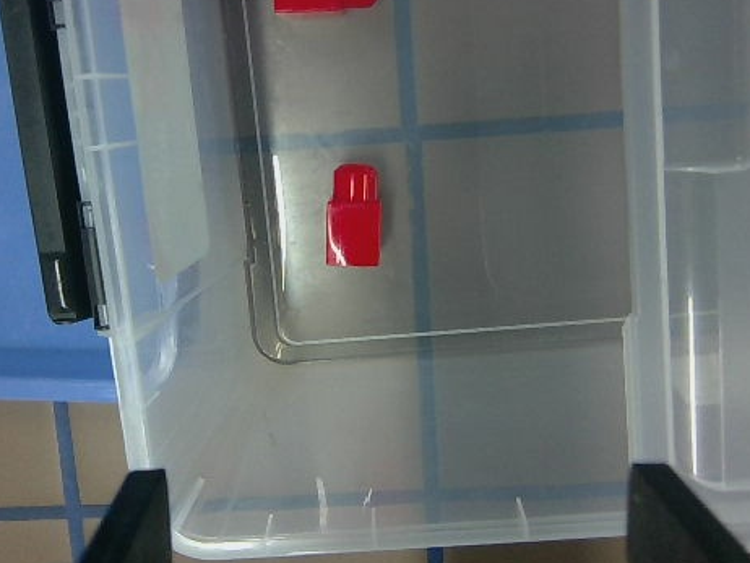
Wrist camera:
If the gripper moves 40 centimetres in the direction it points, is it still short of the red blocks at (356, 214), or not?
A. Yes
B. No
B

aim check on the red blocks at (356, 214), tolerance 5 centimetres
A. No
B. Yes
B

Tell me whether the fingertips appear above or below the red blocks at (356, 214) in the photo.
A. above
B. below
B

